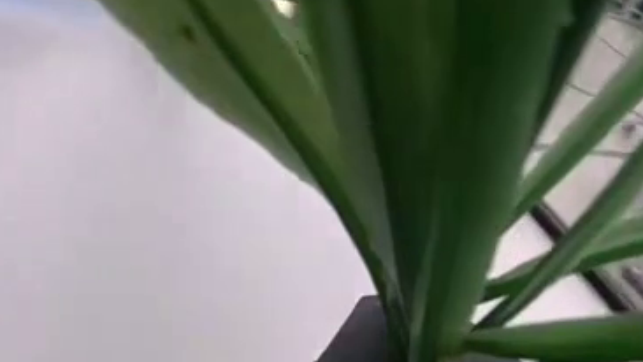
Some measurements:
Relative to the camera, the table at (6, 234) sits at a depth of 403 millimeters.
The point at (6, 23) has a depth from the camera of 604 millimeters.
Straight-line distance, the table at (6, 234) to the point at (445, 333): 400 millimeters.
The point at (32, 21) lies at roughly 624 millimeters from the camera.
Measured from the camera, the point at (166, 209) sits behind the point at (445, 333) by 394 millimeters.
